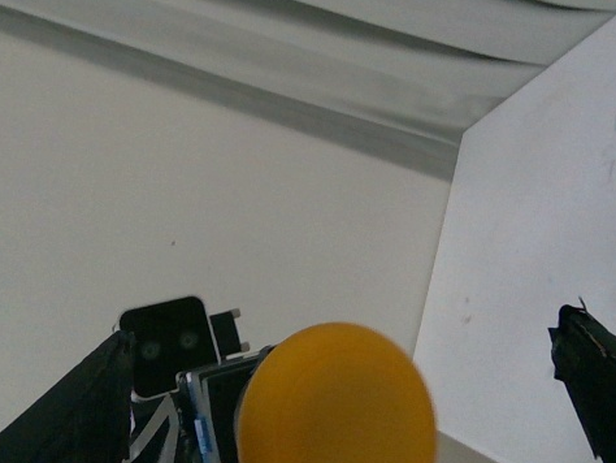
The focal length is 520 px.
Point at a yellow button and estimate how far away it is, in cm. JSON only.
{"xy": [337, 431], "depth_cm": 8.3}
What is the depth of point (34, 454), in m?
0.07
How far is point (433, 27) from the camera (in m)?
0.61
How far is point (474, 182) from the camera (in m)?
0.78
